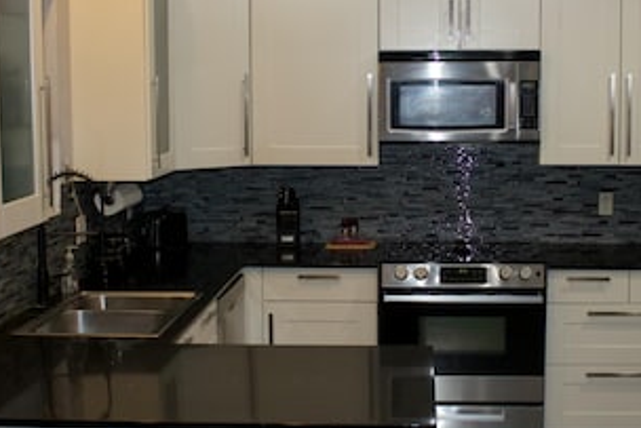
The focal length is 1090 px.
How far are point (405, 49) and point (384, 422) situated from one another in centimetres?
270

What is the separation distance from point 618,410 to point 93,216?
2538 millimetres

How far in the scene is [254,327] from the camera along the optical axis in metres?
5.09

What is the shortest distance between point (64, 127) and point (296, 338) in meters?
1.47

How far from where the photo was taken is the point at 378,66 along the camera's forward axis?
200 inches

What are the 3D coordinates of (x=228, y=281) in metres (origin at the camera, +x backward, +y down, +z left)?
(-4.67, 0.29, 0.39)

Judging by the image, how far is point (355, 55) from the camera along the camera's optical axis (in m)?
5.09

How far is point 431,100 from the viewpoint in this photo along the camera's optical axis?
198 inches

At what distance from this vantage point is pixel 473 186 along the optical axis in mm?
5494

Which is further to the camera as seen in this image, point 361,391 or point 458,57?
point 458,57

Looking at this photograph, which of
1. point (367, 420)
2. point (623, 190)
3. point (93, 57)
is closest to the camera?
point (367, 420)

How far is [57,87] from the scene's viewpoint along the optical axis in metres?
4.28

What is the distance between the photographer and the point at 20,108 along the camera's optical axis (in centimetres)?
317

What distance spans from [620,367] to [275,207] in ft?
6.22

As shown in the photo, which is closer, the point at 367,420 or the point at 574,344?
the point at 367,420

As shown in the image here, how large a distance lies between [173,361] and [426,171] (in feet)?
8.07

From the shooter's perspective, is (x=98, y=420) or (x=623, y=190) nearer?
(x=98, y=420)

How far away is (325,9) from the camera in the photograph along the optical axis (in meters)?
5.07

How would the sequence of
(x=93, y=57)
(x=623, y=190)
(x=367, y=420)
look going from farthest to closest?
(x=623, y=190) → (x=93, y=57) → (x=367, y=420)

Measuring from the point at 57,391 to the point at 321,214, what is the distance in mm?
2673

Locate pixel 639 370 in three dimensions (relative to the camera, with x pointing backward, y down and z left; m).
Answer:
(-4.91, 0.71, -1.46)

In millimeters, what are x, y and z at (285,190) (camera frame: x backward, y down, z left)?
(-5477, -116, 172)

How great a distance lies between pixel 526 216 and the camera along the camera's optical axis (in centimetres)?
548
